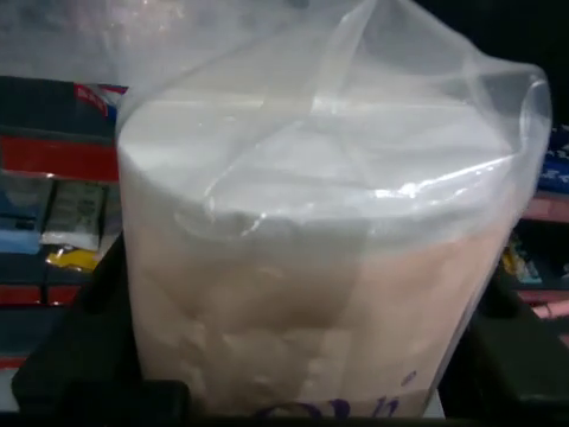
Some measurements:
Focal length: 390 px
**Question:** Check which of point <4, 345> and point <69, 121> is farther from the camera. Use a full sentence.
**Answer:** Between point <4, 345> and point <69, 121>, the more distant from the lens is point <4, 345>.

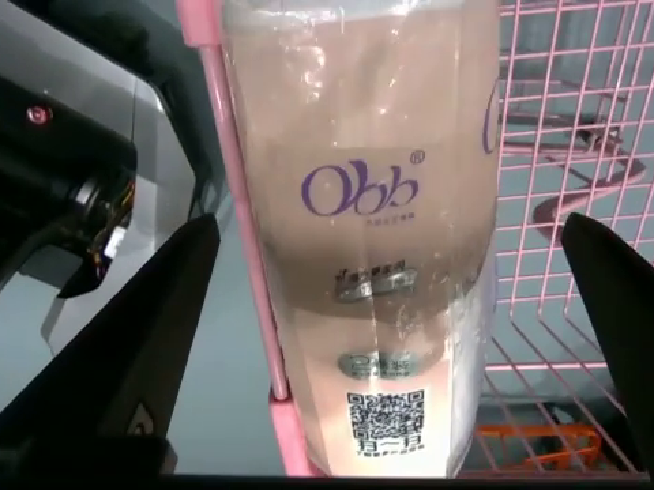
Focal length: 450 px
**Question:** Check which of point <326, 448> and point <149, 134> is farther from the camera. Use a full sentence.
**Answer:** Between point <326, 448> and point <149, 134>, the more distant from the lens is point <149, 134>.

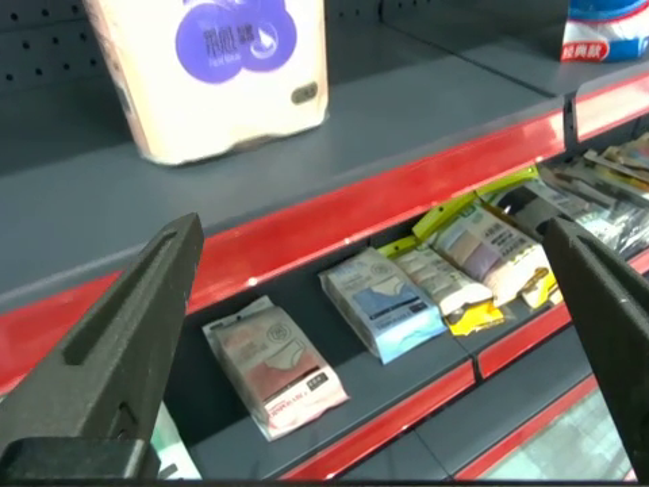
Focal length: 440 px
**Question:** Check which of point <557, 238> and point <603, 217> is farther from the camera. Use a full sentence.
**Answer:** Between point <557, 238> and point <603, 217>, the more distant from the lens is point <603, 217>.

